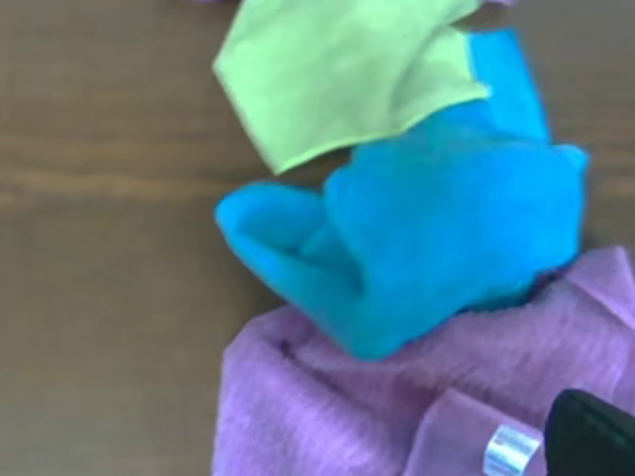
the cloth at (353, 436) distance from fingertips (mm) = 227
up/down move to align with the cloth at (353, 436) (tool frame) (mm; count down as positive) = 155
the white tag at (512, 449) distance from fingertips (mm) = 266
